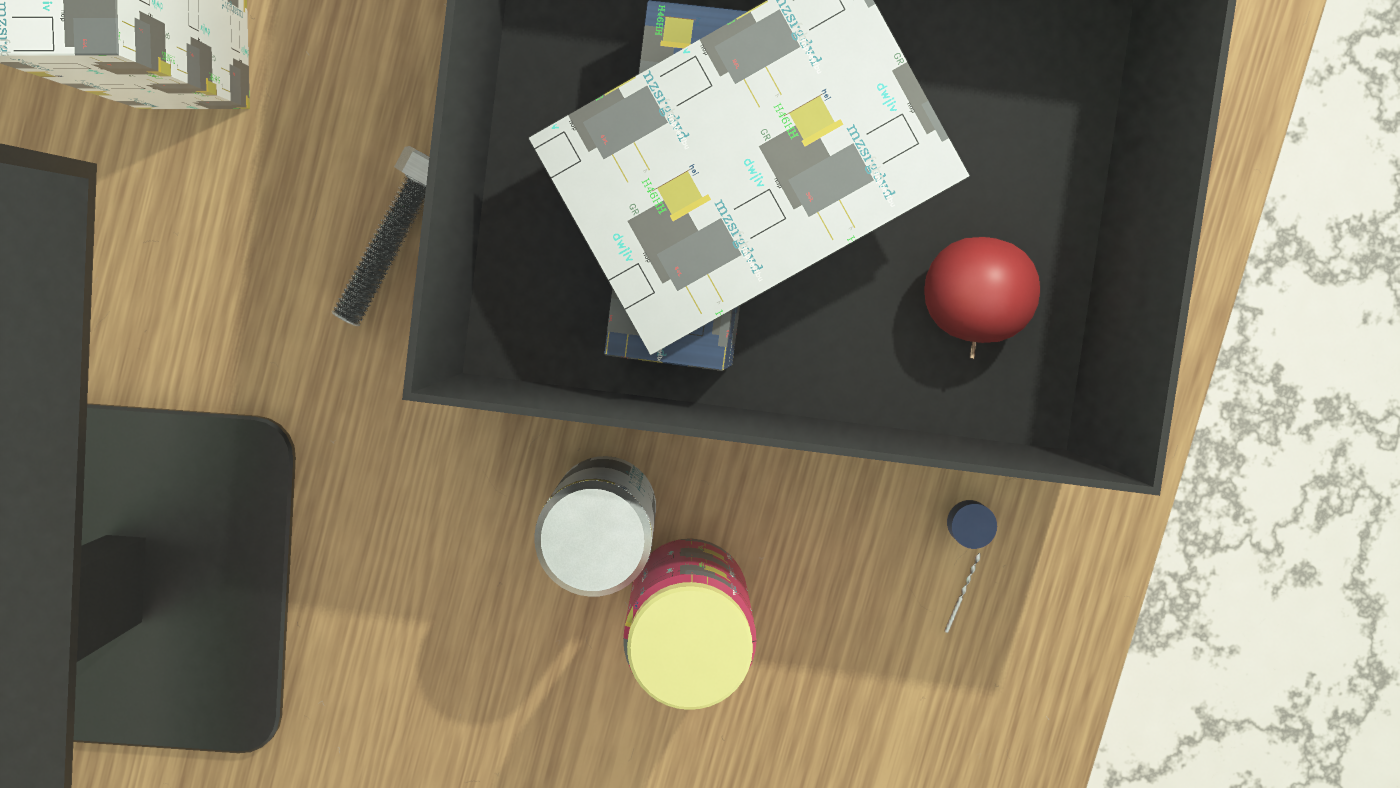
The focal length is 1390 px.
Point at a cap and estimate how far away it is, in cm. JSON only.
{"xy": [972, 524], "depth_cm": 88.5}
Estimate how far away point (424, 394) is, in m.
0.72
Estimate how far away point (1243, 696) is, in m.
1.73
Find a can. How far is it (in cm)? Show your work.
Location: (597, 527)
Edges: (538, 517), (652, 534)
Span in pixels = √((652 - 538)² + (534 - 517)²) = 115 px
True span ≈ 6.4 cm
Distance from the camera = focal length · true span / span in pixels = 1390 · 6.4 / 115 = 77.4 cm
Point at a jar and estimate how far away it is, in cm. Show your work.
Location: (689, 625)
Edges: (625, 624), (754, 624)
Span in pixels = 754 - 625 = 129 px
True span ≈ 7.1 cm
Distance from the camera = focal length · true span / span in pixels = 1390 · 7.1 / 129 = 76.5 cm
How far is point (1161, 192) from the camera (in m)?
0.78
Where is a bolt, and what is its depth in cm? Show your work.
Location: (386, 239)
Edges: (350, 323), (422, 153)
Span in pixels = √((422 - 350)² + (323 - 153)²) = 185 px
True span ≈ 11.6 cm
Distance from the camera = focal length · true span / span in pixels = 1390 · 11.6 / 185 = 87.2 cm
